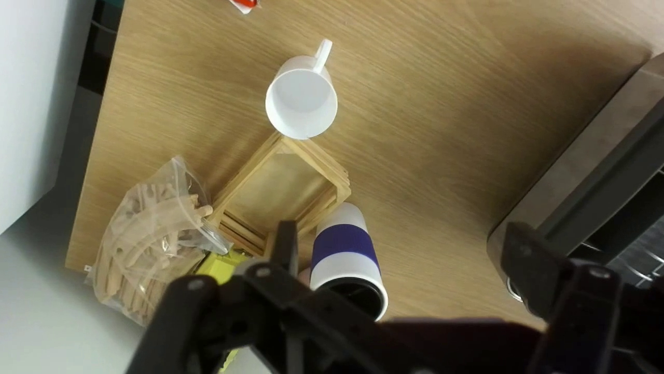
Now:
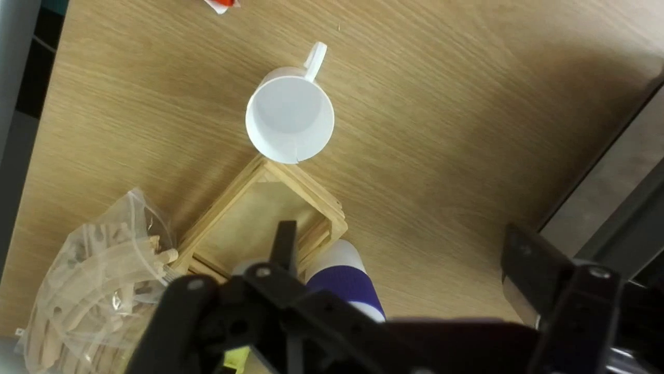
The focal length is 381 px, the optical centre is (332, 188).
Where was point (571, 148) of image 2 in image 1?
[556, 128]
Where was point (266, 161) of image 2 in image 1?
[283, 136]
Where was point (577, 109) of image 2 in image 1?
[562, 93]
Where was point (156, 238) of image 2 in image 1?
[195, 196]
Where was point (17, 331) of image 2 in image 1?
[86, 268]
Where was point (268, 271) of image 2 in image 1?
on the gripper
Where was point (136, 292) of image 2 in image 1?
[179, 238]
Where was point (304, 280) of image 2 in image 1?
[315, 236]
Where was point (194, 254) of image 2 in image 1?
[225, 211]
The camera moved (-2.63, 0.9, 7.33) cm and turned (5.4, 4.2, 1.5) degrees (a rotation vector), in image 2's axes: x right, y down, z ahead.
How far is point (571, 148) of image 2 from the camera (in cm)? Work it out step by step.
Match in image 1: (556, 128)
Lens distortion: small
Without the rotation = (556, 128) rotated by (-5.4, -4.2, -1.5) degrees = (517, 161)
Parallax in x = 517 − 571 = -54 px
Pixels from centre = 517 − 332 = 185 px
Depth = (focal length × move right − pixels from centre × move ahead) / parallax = (381 × (-2.63) − 185 × 7.33) / (-54) = (-1002.03 − 1356.05) / (-54) = -2358.08 / (-54) = 43.7 cm
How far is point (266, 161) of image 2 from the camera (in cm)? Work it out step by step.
Match in image 1: (283, 136)
Lens distortion: small
Without the rotation = (283, 136) rotated by (-5.4, -4.2, -1.5) degrees = (254, 173)
Parallax in x = 254 − 266 = -12 px
Pixels from centre = 254 − 332 = -78 px
Depth = (focal length × move right − pixels from centre × move ahead) / parallax = (381 × (-2.63) − (-78) × 7.33) / (-12) = (-1002.03 − (-571.74)) / (-12) = -430.29 / (-12) = 35.9 cm
